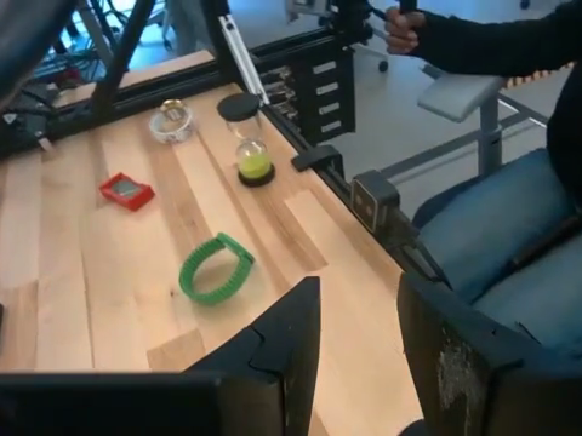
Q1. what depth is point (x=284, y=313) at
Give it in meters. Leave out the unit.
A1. 0.080

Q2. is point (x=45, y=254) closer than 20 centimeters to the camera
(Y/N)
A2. N.

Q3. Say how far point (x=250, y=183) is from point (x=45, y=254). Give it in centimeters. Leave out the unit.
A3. 23.7

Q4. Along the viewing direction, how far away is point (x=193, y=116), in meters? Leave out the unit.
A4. 0.631

